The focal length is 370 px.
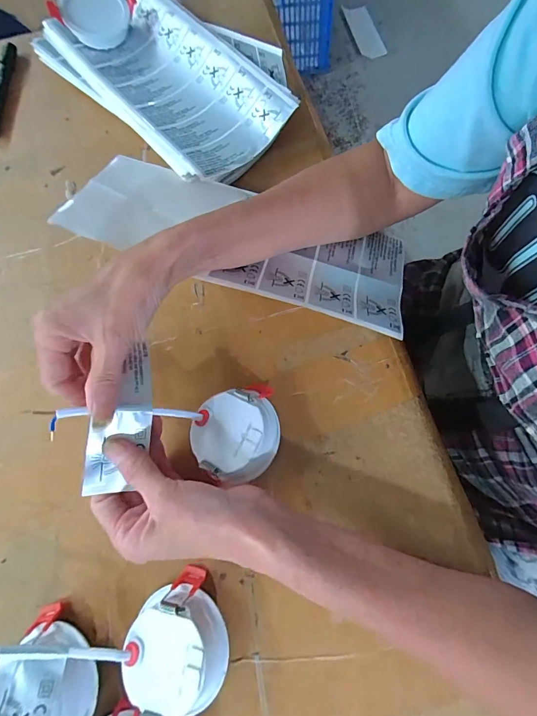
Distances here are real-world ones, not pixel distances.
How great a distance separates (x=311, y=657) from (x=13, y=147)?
0.575 metres

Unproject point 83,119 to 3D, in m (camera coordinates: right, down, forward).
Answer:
(-0.216, -0.281, 0.417)

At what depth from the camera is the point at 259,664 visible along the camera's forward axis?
11.29 inches

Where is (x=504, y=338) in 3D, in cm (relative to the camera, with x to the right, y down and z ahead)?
(16.8, -1.5, 25.9)

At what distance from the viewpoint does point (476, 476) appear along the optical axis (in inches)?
14.81

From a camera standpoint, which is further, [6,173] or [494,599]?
[6,173]

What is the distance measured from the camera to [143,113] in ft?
1.212

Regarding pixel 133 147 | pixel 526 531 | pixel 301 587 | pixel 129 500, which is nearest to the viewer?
pixel 301 587

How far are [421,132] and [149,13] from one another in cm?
37.4

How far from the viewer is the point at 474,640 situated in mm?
227

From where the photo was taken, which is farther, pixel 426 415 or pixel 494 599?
pixel 426 415

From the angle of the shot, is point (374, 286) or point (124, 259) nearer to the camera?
point (124, 259)

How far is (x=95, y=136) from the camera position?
41.2 cm

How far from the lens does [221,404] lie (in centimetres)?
30.1

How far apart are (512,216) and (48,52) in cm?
53.3

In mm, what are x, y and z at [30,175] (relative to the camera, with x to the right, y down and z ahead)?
(-265, -206, 406)

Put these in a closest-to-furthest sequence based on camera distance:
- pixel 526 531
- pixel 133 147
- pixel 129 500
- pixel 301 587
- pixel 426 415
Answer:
1. pixel 301 587
2. pixel 129 500
3. pixel 426 415
4. pixel 526 531
5. pixel 133 147

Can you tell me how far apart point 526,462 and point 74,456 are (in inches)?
15.00

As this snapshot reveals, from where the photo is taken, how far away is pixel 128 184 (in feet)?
1.089

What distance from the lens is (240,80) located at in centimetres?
36.0

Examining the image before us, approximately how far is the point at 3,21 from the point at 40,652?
1.466 meters

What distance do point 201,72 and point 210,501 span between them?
0.424m

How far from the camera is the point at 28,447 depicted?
33.6 centimetres
